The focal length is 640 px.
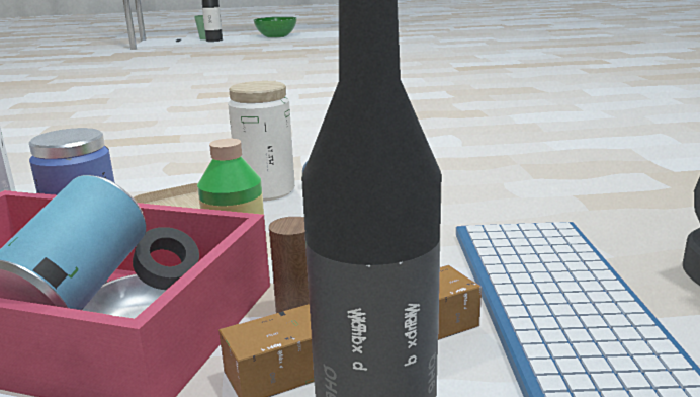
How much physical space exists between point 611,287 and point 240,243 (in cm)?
32.7

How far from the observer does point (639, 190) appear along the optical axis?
2.719 ft

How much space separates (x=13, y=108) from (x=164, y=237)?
1.038m

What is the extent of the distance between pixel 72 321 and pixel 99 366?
0.037 meters

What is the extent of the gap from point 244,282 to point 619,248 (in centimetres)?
39.2

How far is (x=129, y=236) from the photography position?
0.521 m

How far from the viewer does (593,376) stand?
450mm

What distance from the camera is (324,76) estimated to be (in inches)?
65.01

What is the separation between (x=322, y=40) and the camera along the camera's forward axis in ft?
7.589

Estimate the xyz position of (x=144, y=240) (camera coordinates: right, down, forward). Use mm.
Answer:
(-181, 37, 563)

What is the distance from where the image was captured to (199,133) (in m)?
1.166

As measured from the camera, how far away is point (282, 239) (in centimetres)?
53.5

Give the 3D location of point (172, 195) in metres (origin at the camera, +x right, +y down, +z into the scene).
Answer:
(-0.236, -0.003, 0.852)

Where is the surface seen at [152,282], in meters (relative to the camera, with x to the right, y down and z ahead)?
(-0.171, 0.072, 0.553)

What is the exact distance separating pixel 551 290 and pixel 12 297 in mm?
436

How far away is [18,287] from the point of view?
0.459m

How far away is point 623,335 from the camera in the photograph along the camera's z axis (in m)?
0.495
